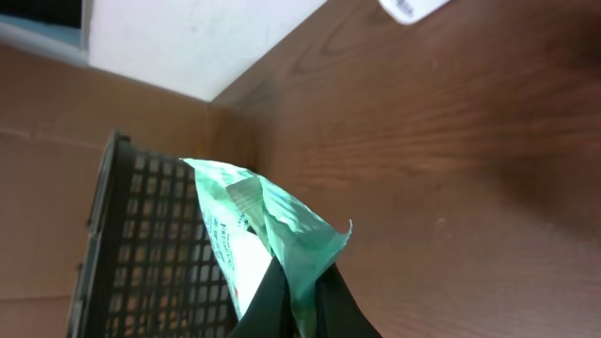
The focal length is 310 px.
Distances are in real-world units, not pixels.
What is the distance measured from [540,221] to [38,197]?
94.5 centimetres

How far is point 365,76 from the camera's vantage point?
16.97 inches

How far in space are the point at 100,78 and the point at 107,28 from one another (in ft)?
0.627

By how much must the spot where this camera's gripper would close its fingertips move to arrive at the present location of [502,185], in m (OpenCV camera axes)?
(0.185, -0.019, 0.177)

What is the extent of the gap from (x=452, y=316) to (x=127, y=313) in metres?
0.442

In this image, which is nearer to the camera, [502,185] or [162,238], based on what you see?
[502,185]

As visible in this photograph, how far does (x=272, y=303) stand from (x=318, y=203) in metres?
0.408

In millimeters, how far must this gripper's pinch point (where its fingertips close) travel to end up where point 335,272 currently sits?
21

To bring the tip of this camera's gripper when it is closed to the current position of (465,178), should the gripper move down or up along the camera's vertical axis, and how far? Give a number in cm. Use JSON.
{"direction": "up", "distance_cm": 2.4}

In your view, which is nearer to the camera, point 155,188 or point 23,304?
point 155,188

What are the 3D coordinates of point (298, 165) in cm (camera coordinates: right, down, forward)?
(0.1, -0.4, 52.9)

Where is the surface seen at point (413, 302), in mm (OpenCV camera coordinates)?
(123, 144, 322)

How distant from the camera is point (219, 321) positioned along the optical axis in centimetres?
55.1

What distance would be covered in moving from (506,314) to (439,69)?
0.251 m

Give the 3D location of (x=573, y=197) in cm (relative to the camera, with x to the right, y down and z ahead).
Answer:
(21.2, 2.3, 23.2)

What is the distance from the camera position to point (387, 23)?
1.360 ft

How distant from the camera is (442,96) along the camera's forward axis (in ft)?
1.091

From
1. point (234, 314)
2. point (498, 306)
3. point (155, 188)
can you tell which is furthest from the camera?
point (234, 314)

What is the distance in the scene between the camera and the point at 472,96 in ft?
1.005

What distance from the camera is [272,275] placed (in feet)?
0.254

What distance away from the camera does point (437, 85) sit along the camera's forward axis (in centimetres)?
34.0

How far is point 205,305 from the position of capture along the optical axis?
0.534m

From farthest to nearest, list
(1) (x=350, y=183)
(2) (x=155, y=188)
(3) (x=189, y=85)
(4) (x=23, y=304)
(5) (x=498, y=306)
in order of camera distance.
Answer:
(3) (x=189, y=85) > (4) (x=23, y=304) > (2) (x=155, y=188) > (1) (x=350, y=183) > (5) (x=498, y=306)

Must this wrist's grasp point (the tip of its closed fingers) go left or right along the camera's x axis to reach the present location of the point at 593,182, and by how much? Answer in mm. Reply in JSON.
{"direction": "right", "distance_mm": 220}

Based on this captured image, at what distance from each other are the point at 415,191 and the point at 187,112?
0.799m

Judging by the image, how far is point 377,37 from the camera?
42.7cm

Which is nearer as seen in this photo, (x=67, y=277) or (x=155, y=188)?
(x=155, y=188)
